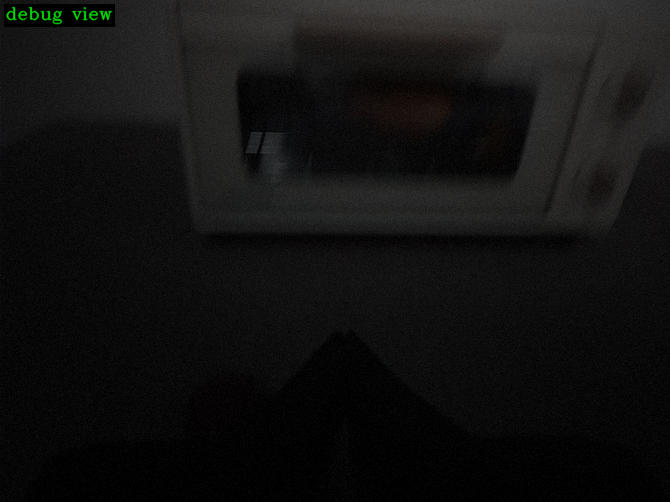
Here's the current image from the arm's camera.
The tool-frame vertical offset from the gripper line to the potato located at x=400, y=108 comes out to 4.7 cm up.
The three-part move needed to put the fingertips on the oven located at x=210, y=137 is 10.2 cm left, 2.5 cm up and 26.6 cm forward.
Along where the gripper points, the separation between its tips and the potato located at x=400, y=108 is 26.6 cm.
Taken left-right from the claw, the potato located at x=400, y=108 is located 4.2 cm right.
